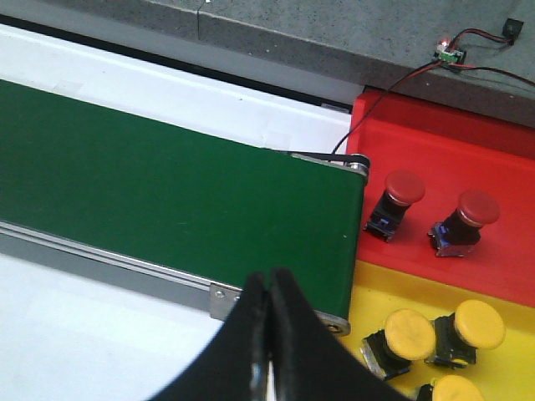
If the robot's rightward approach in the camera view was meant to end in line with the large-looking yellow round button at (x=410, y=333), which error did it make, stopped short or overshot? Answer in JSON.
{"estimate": "stopped short"}

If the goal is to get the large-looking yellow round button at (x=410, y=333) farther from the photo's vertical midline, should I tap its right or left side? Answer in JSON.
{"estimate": "left"}

